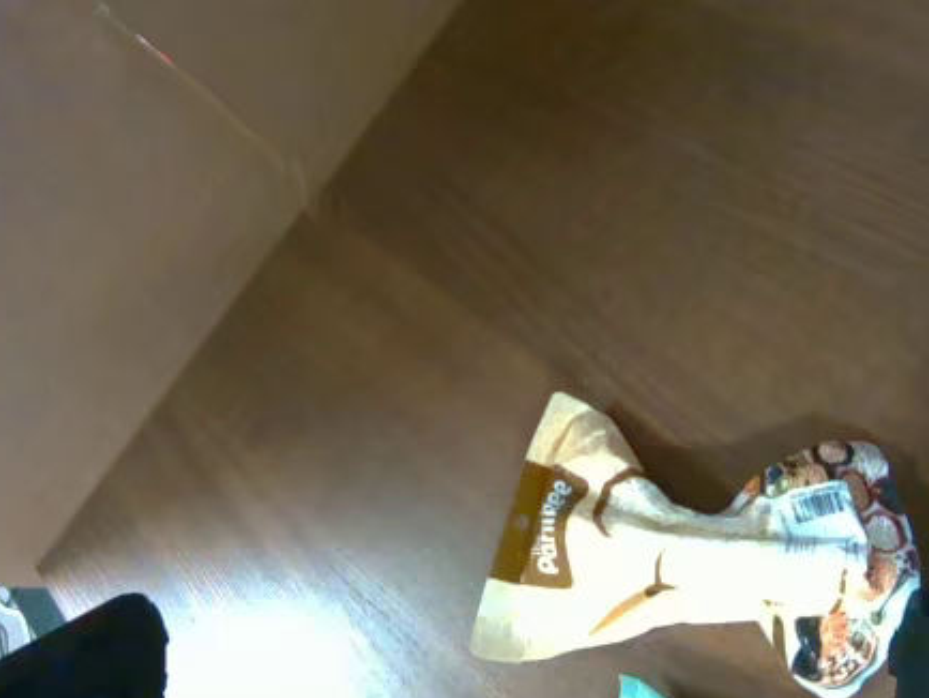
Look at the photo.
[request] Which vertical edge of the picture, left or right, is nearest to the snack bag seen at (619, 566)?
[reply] right
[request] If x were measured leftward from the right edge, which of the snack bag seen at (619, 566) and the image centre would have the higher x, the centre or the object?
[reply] the centre
